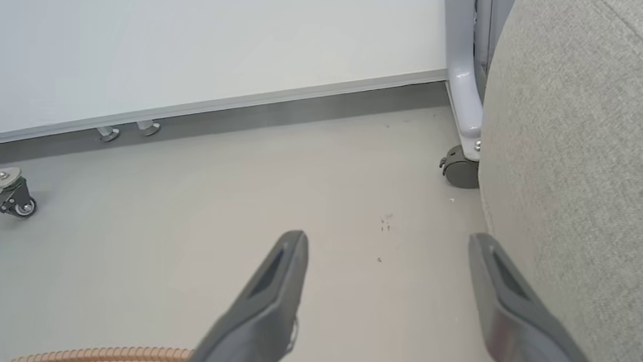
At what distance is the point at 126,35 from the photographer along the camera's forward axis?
2.183 feet

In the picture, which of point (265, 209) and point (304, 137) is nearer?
point (265, 209)

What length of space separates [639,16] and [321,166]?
1.672ft

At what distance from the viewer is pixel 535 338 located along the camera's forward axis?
6.9 cm

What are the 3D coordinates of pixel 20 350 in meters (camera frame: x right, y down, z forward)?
(-0.392, 0.222, 0.551)

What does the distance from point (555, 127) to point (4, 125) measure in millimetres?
935

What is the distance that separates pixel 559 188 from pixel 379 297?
31.2 centimetres

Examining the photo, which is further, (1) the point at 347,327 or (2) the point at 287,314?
(1) the point at 347,327

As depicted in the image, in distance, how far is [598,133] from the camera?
17.1cm

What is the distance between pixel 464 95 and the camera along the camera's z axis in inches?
23.06

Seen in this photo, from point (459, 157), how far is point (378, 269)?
0.630 feet

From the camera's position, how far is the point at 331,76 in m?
0.68

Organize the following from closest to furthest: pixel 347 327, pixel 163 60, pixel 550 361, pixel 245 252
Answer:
pixel 550 361, pixel 347 327, pixel 245 252, pixel 163 60

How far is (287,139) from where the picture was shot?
736 millimetres

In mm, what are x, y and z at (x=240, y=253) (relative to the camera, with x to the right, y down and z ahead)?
(-111, 101, 574)

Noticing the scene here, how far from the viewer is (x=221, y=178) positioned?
0.70 meters

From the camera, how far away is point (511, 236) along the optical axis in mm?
270

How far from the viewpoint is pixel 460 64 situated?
61.3 cm

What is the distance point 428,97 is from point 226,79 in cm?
34.8

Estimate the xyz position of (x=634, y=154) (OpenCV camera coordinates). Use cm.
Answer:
(12.7, -1.2, 15.0)

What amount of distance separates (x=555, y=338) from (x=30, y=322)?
698mm

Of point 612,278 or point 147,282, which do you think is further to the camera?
point 147,282

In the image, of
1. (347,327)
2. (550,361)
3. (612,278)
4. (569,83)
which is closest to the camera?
(550,361)
